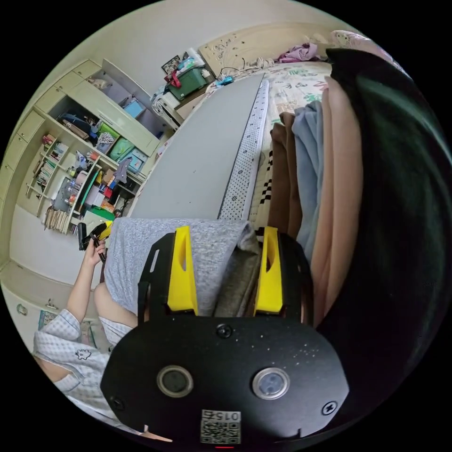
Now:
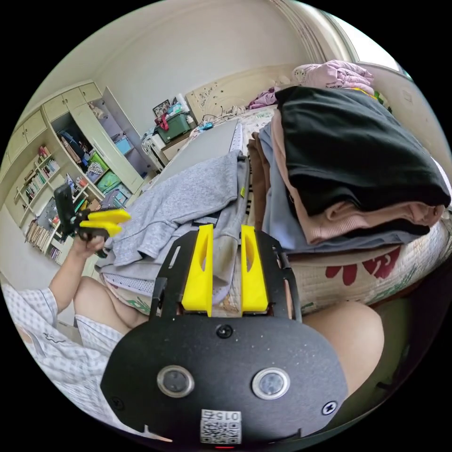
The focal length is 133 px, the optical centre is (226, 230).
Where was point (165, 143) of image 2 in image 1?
[178, 100]
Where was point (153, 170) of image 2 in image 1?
[169, 129]
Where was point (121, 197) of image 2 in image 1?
[136, 162]
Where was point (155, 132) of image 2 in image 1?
[166, 90]
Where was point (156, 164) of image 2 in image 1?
[171, 124]
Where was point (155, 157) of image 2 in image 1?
[168, 117]
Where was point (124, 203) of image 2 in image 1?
[140, 168]
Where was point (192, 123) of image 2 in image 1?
[209, 76]
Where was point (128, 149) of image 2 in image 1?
[139, 111]
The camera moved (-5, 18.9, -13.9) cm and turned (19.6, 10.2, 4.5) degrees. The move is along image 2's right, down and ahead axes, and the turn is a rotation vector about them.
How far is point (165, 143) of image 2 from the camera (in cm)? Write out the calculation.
Same point in image 1: (178, 100)
Lens distortion: too large to triangulate
Estimated depth ≈ 183.7 cm
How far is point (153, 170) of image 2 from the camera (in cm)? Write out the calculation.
Same point in image 1: (169, 129)
Lens distortion: too large to triangulate
Estimated depth ≈ 259.0 cm
